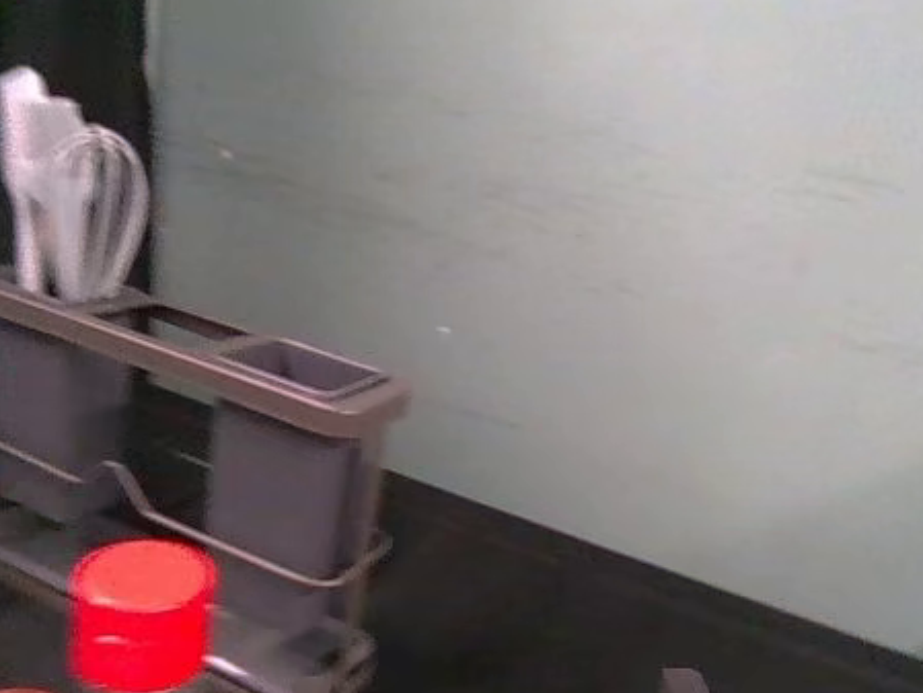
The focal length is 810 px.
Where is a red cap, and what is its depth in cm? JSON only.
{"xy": [140, 634], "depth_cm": 17.3}
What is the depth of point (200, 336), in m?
0.40
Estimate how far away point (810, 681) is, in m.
0.48
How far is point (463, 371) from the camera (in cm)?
93.9
